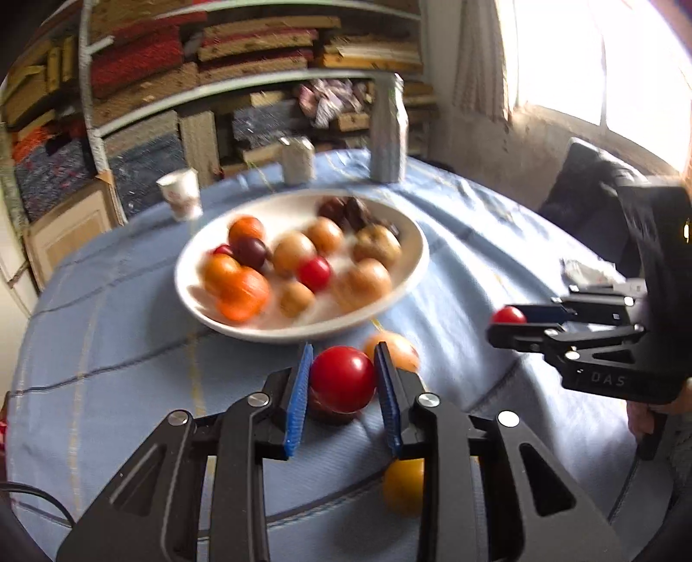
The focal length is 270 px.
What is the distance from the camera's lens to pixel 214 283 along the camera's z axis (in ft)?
0.705

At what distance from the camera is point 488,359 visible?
0.180 metres

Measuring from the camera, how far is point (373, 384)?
0.107m

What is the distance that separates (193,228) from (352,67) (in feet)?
4.097

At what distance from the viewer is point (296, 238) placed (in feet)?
0.799

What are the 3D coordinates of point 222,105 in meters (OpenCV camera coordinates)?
(-0.605, -0.904, 1.018)

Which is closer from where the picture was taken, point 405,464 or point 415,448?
point 415,448

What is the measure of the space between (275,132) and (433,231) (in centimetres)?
114.8

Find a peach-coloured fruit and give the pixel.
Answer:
(396,348)

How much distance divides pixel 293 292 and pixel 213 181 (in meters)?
1.243

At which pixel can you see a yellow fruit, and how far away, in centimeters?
[404, 483], 9.8 centimeters

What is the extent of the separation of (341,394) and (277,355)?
11.0 cm

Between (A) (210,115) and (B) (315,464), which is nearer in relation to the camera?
(B) (315,464)

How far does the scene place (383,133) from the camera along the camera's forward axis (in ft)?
1.344

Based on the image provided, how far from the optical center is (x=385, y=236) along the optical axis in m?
0.236

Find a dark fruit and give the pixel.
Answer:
[330, 412]

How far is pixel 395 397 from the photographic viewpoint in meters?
0.079

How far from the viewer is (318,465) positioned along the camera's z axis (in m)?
0.133

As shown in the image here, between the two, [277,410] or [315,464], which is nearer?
[277,410]

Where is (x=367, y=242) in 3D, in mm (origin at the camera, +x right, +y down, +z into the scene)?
(23, -37, 234)

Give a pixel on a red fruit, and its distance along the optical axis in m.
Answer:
(341, 378), 0.101 m
